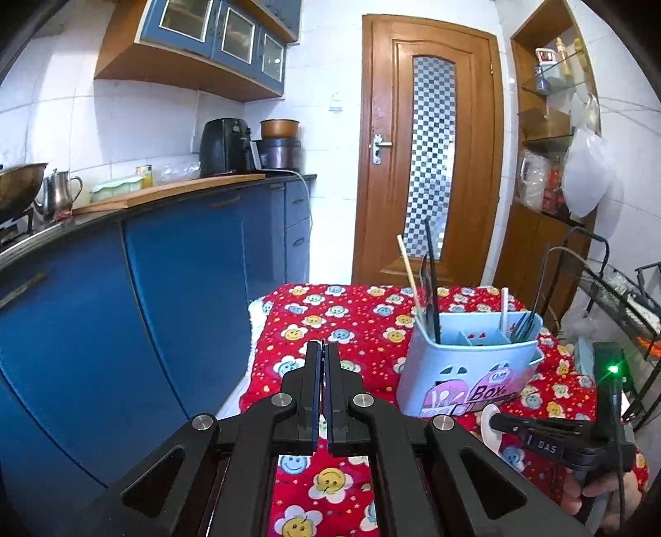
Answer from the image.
What's the range from the camera to the surface at (215, 260) (centimeters)?
74.2 cm.

What's the range from the camera to the surface at (403, 409) (centimeters)?
26.9 cm.

What's the range from the camera to the surface at (266, 171) (centimeters)?
124.0 cm.

What's the range from the camera to the surface at (479, 289) (centimeters)?
55.8 cm.

What's the range from the camera to the surface at (150, 268) (centimeters)?
49.0 cm.

What's the range from the camera to the surface at (261, 280) (centimeters)?
108.5 cm.

Checking: how far is the surface at (396, 419) from my camera right now (centimeters)?
7.0 cm.

Work out how far the surface at (261, 280) is from the surface at (215, 260). Report lengths in centimeters.
35.5 cm.

